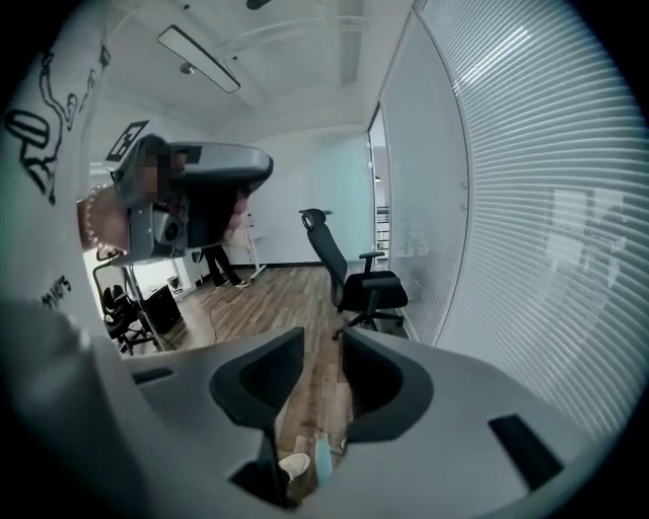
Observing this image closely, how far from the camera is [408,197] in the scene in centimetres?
117.2

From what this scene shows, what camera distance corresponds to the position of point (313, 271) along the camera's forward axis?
9.573 ft

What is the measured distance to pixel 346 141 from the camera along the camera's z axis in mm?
2262

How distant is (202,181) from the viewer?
110mm

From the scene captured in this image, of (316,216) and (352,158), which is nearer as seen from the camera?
(316,216)

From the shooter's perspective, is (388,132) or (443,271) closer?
(443,271)

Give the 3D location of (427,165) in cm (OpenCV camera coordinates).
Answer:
(68.4, -58.4, 79.9)

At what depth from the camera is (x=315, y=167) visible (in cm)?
245.8

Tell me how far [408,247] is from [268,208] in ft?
8.251

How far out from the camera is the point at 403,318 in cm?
130.0

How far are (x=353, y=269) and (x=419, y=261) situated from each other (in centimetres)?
163.1

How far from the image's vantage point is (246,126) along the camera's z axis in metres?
2.303

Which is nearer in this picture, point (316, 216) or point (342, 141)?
point (316, 216)

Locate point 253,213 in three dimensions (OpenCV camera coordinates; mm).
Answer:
(-1406, -827, 2834)

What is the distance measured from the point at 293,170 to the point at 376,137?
1.584 meters

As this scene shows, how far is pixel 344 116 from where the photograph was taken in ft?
6.946

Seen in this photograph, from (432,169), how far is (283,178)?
246.3 centimetres
